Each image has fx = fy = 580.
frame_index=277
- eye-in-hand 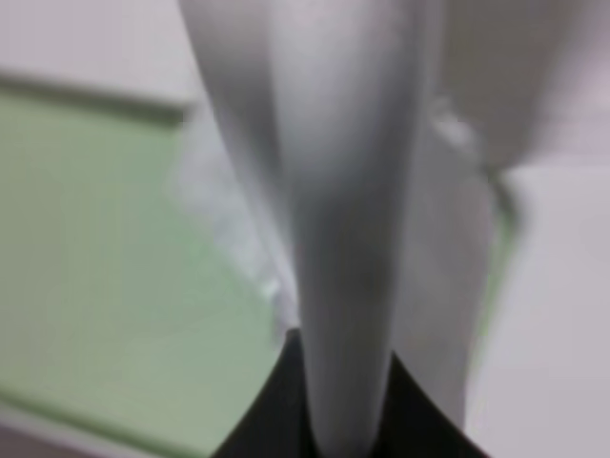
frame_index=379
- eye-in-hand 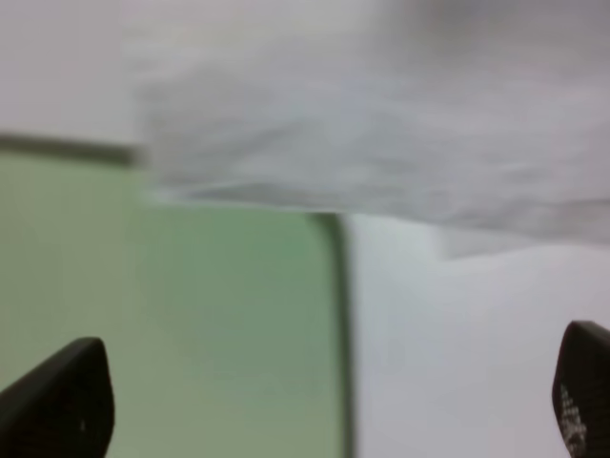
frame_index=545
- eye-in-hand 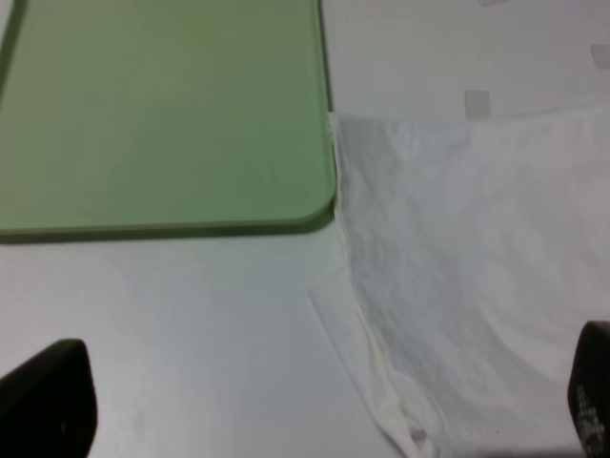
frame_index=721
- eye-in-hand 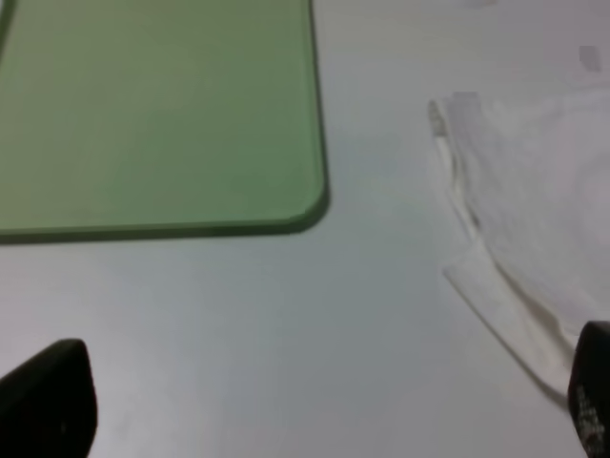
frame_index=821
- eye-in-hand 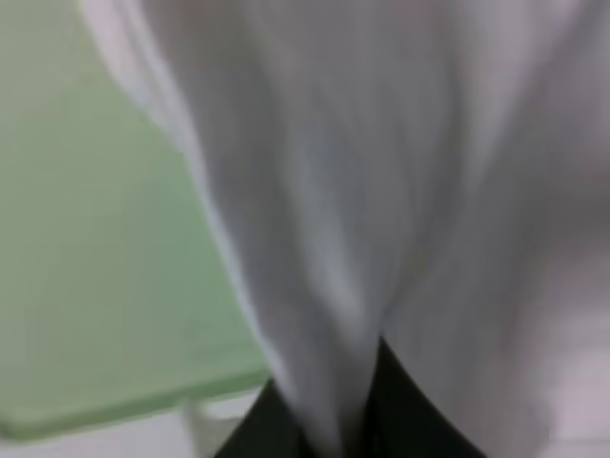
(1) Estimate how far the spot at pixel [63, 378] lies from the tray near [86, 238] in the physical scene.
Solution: Around 9.3 cm.
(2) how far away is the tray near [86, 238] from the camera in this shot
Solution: Around 29.3 cm.
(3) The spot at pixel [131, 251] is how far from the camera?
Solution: Around 28.9 cm.
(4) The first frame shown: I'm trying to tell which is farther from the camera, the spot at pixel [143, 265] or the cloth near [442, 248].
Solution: The spot at pixel [143, 265].
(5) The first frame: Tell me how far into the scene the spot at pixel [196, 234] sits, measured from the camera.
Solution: Around 33.5 cm.
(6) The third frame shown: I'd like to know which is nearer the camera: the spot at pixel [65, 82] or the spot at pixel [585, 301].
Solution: The spot at pixel [585, 301].
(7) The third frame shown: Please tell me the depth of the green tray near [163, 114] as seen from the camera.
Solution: Around 46.4 cm.
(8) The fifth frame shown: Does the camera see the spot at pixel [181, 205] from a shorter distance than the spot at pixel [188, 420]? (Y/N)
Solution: Y.
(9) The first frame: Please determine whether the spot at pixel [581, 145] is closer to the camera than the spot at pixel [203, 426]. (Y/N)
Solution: Y.
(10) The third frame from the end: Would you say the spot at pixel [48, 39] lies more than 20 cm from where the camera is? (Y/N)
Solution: Y.
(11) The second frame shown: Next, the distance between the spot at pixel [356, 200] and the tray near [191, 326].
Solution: Around 13.5 cm.
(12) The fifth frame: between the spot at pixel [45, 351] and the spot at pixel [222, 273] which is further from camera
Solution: The spot at pixel [45, 351].
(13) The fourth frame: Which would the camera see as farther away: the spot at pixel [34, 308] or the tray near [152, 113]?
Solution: The tray near [152, 113].
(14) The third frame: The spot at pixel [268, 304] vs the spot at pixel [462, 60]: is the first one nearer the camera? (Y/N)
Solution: Y.
